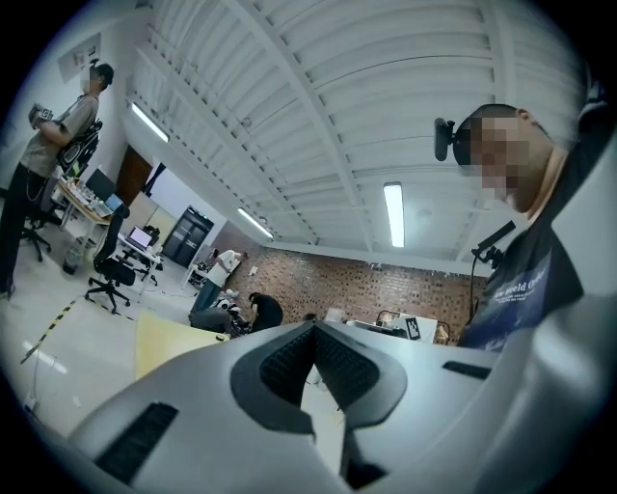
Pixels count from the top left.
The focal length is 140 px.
The surface at 322,213 is farther from the camera than the surface at 326,151 by 120cm.
The z-distance from the camera to the surface at 412,183 is 150cm.
Along the camera's viewing axis, the surface at 343,216 is 264cm out.
When the surface at 203,150 and the surface at 210,202 are compared by distance to the camera, the closer is the surface at 203,150.
From the viewpoint of this photo, the surface at 302,243 is 407cm away.
Measured point to point, the surface at 412,183 and the surface at 343,216 are 132cm apart.
The estimated distance from the surface at 203,150 to the surface at 322,213 is 280cm.
